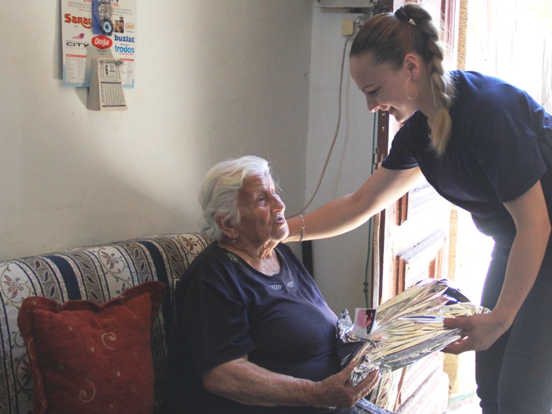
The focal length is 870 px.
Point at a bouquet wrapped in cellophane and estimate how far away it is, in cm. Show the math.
Position in the image: (404, 327)
Opposite edges: (342, 357), (468, 299)
Span in the image = √((468 - 342)² + (357 - 299)²) = 139 px
Real span ≈ 30.3 cm
Depth = focal length × real span / span in the image = 870 × 30.3 / 139 = 189.6 cm
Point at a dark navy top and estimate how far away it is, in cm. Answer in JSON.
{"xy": [511, 169], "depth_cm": 177.8}
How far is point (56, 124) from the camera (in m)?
1.947
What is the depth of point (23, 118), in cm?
188.4
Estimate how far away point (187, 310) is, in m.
1.852
